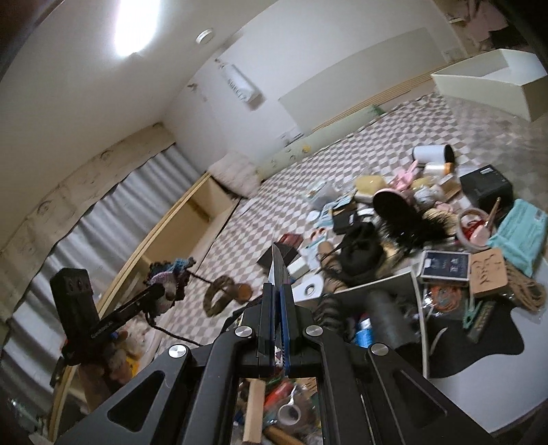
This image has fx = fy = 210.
Of point (178, 142) and point (238, 239), the lower depth value goes to point (238, 239).
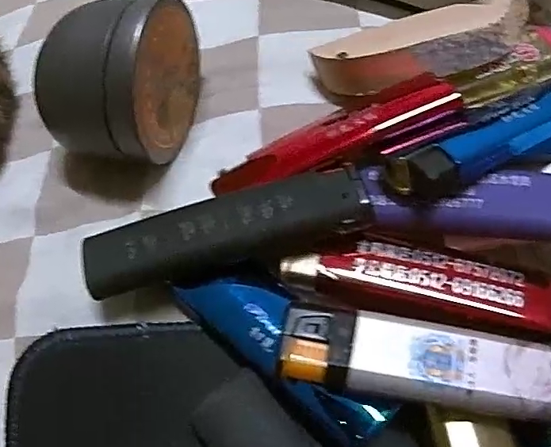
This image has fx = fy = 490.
Of point (28, 61) and point (211, 424), the lower depth value goes to point (211, 424).
